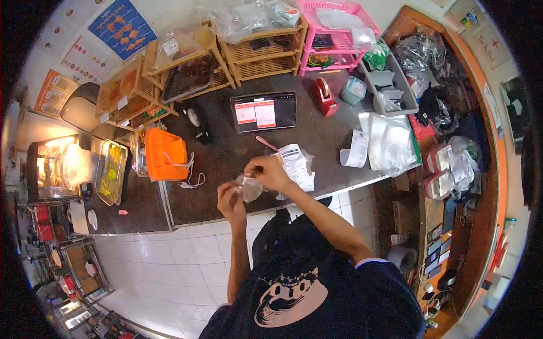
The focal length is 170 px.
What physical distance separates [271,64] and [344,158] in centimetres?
55.5

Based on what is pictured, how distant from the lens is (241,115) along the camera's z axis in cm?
67.3

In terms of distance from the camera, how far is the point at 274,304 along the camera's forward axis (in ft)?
0.72

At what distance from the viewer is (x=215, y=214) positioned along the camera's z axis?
71.4 cm

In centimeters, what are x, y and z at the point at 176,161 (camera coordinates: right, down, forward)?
(-36.4, -2.2, 59.9)

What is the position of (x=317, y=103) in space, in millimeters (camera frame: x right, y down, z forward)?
(204, -285, 716)

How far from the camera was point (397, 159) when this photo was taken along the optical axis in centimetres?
67.3

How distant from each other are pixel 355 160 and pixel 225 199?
521mm

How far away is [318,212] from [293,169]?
208mm

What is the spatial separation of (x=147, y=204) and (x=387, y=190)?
1775mm

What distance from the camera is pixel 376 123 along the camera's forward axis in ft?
2.29

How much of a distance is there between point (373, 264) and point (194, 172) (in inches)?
29.31

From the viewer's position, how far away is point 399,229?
4.056 feet

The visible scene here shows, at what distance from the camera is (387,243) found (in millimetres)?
1289

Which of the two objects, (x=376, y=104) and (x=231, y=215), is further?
(x=376, y=104)

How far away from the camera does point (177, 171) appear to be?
62.3cm

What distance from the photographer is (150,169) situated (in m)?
0.51

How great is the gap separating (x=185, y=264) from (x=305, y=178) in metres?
1.70

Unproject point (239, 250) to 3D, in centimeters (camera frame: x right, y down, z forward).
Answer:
(-8.9, 23.3, 44.0)
